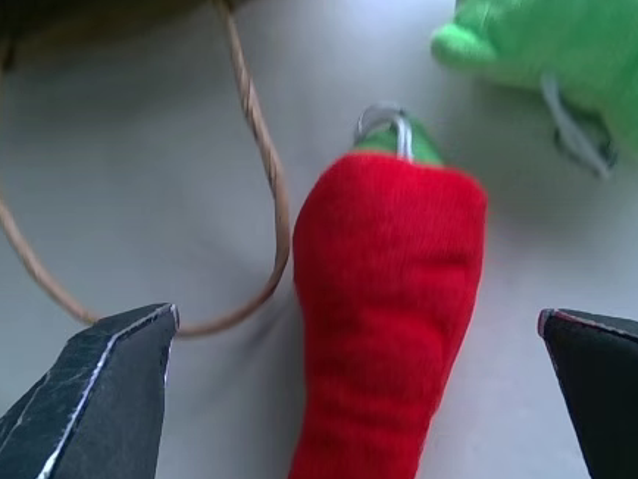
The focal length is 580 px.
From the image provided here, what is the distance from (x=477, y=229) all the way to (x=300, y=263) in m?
0.050

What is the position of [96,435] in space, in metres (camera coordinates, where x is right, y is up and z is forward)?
(-0.026, -0.023, 0.067)

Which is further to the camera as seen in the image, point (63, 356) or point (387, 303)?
point (387, 303)

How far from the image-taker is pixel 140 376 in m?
0.085

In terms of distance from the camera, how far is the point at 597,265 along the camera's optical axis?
0.186 metres

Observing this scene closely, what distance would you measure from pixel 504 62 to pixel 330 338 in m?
0.099

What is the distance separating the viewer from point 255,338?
7.79 inches

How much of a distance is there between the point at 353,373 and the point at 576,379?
0.066 m

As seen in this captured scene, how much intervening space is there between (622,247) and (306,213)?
0.339 feet

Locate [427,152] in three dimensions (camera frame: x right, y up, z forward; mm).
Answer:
(33, 26, 177)

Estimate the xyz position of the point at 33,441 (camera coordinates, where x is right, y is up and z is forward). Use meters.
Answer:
(-0.031, -0.022, 0.061)

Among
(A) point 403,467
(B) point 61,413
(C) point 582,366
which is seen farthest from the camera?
(A) point 403,467

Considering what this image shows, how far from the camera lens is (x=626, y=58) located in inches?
6.35

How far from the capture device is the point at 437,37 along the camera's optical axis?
179mm

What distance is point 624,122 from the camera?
16.5cm

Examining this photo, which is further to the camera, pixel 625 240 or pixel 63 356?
pixel 625 240

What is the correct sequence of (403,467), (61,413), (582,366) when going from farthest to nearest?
(403,467) > (582,366) > (61,413)

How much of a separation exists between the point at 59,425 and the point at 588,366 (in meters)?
0.076

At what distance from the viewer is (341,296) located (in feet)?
0.503

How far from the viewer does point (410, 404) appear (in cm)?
14.9

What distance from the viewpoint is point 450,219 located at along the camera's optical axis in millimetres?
156

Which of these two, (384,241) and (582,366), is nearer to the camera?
(582,366)
